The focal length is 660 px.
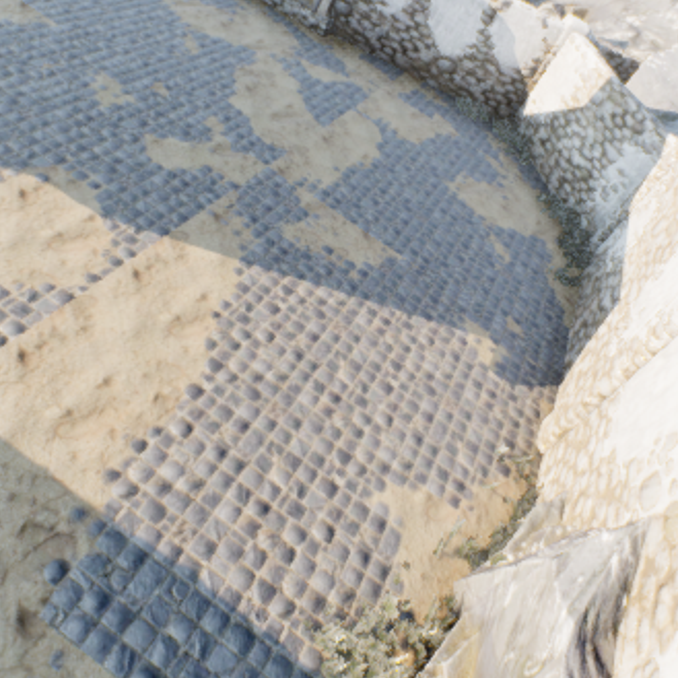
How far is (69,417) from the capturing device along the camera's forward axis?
23.9ft

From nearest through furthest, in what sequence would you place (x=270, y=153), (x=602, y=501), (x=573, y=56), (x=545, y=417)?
1. (x=602, y=501)
2. (x=545, y=417)
3. (x=270, y=153)
4. (x=573, y=56)

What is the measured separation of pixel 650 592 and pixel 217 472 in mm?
4416

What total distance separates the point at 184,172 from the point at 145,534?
627cm

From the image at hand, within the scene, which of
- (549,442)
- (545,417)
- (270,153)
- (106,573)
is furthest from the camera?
(270,153)

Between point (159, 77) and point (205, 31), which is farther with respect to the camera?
point (205, 31)

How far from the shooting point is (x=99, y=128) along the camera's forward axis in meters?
10.7

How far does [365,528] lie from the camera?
26.2 ft

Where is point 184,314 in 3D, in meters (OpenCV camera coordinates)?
(-2.08, -0.37, 8.89)

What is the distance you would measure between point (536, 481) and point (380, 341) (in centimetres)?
299

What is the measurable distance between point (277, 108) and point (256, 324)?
251 inches

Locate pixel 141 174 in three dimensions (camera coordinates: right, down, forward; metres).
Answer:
(-3.19, -2.68, 10.37)

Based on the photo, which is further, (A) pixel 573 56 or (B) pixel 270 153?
(A) pixel 573 56

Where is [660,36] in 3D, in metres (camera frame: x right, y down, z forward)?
(9.91, -9.37, 19.42)

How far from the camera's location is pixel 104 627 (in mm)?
6191

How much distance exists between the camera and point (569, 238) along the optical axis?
15080 mm

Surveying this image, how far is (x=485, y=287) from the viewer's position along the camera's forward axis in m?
12.4

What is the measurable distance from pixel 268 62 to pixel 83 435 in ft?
35.3

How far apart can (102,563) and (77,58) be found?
934cm

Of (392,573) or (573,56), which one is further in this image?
(573,56)

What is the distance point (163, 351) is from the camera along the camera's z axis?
27.4 ft

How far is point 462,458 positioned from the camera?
935 centimetres

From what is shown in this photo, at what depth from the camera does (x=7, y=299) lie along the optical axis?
310 inches
